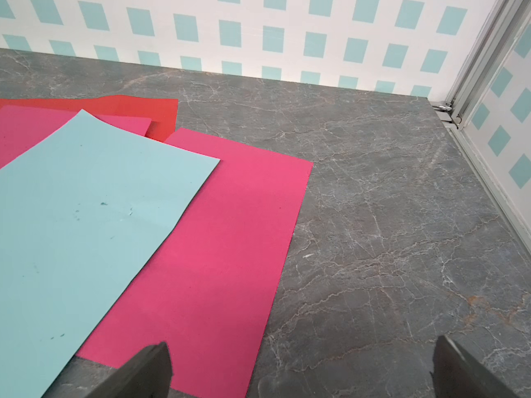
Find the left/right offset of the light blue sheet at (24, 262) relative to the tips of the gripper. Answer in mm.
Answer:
Left by 183 millimetres
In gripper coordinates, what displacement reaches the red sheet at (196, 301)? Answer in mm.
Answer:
Left by 67 millimetres; down by 44 millimetres; forward by 75 millimetres
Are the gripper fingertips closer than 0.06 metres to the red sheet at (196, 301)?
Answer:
No
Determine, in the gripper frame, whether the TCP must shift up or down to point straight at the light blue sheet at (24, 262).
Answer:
Down
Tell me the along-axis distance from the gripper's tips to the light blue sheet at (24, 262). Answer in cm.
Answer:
8.7 centimetres
